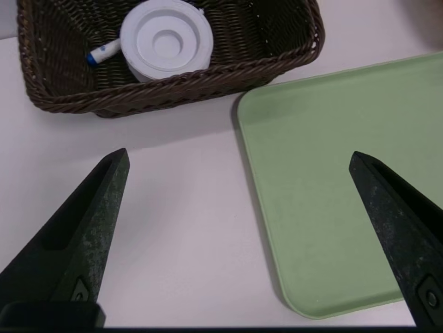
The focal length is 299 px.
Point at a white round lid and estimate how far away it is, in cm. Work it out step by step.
Location: (165, 39)
Edge pixels: (120, 46), (210, 27)
Apparent size = √((210 - 120)² + (46 - 27)²) = 92 px
Real size ≈ 10.8 cm
Depth = focal length · real size / apparent size = 299 · 10.8 / 92 = 35.1 cm
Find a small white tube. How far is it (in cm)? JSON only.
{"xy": [103, 50], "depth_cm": 37.6}
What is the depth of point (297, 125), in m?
0.369
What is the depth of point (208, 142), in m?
0.369
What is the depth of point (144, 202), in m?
0.349
